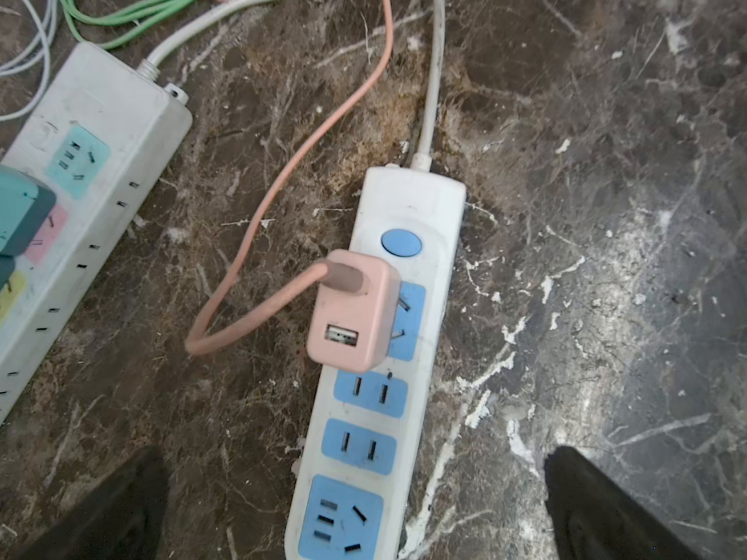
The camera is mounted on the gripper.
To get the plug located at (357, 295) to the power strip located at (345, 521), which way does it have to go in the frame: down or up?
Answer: down
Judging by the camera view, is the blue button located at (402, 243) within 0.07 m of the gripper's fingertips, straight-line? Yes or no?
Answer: no
